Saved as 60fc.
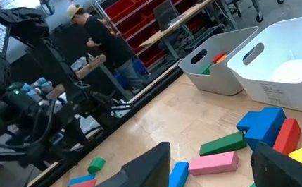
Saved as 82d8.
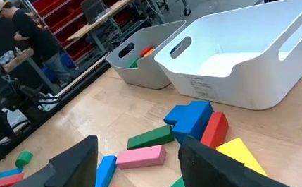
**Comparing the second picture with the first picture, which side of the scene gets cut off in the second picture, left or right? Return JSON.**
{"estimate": "left"}

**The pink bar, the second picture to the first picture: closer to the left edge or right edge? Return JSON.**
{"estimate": "right edge"}

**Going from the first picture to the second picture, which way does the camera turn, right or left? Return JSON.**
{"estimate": "right"}

